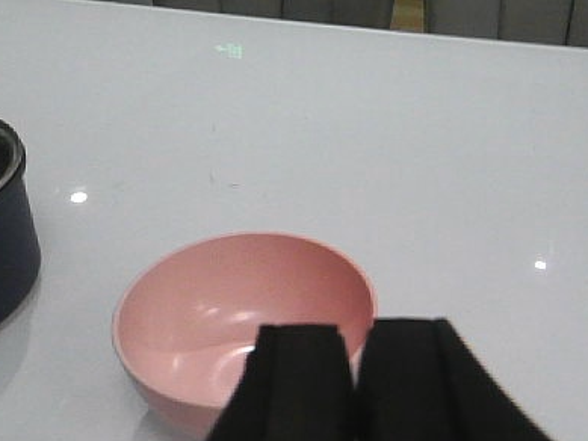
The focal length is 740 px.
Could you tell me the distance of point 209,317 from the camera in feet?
1.436

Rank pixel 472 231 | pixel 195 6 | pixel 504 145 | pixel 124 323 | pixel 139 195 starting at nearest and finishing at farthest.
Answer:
pixel 124 323, pixel 472 231, pixel 139 195, pixel 504 145, pixel 195 6

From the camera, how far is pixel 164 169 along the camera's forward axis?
62.7 cm

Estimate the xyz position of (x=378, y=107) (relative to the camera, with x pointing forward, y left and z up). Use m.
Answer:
(0.718, -0.083, 0.110)

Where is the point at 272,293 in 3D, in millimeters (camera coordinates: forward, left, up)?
(448, 12, -43)

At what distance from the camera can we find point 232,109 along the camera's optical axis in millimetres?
722

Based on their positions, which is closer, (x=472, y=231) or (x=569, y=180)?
(x=472, y=231)

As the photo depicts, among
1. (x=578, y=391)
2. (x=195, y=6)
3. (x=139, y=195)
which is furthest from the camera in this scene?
(x=195, y=6)

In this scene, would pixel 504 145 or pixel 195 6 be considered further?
pixel 195 6

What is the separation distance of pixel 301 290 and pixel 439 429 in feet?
1.156

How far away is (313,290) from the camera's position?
1.443 feet

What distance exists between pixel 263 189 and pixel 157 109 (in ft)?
0.609

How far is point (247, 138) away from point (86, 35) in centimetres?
34.3

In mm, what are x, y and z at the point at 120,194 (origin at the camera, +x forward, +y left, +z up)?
(597, 137, 21)

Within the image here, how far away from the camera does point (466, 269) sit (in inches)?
19.85

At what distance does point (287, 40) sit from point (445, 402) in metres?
0.815

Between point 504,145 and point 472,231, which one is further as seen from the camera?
point 504,145

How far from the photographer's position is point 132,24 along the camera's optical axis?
929 millimetres

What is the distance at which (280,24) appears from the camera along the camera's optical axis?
92.2 centimetres

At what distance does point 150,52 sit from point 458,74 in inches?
13.73

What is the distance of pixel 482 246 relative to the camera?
52.5 centimetres

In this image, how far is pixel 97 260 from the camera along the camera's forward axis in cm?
52.5

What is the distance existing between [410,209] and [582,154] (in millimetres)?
180
